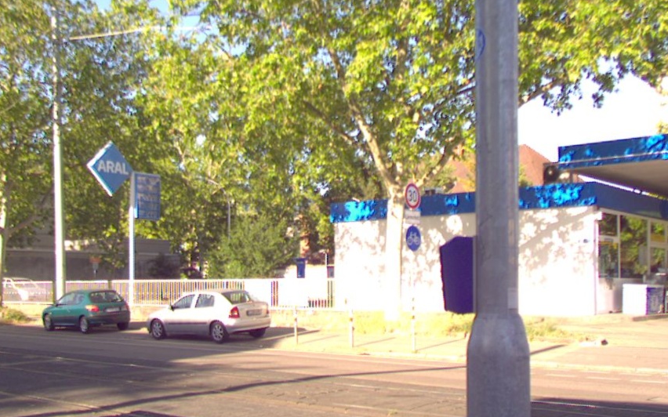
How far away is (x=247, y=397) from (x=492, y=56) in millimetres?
7876

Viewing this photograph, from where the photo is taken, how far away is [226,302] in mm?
21010

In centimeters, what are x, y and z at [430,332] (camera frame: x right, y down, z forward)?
(247, 312, 2012)

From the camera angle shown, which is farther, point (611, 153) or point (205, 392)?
point (611, 153)

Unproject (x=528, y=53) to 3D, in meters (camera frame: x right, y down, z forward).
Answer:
(0.47, -0.36, 1.97)

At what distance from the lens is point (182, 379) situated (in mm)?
11156

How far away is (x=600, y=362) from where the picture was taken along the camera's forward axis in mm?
15285

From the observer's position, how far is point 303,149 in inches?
963

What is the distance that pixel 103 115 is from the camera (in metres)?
34.0

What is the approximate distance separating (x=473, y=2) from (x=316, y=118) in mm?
24952

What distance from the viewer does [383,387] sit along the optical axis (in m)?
10.2

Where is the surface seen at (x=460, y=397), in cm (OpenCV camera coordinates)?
(148, 217, 916)

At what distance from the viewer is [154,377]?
11.1 metres

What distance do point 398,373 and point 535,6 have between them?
35.9 feet

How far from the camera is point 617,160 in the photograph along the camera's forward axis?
74.7ft

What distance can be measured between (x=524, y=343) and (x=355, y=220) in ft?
36.2

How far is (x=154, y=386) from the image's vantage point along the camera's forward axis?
402 inches

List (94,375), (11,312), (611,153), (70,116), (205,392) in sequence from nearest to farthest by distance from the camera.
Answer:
(205,392)
(94,375)
(611,153)
(11,312)
(70,116)

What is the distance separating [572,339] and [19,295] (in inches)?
1046

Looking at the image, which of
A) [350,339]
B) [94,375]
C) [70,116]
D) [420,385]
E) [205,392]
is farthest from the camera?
[70,116]

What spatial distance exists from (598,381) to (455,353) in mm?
5512

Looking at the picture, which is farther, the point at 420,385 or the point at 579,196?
the point at 579,196
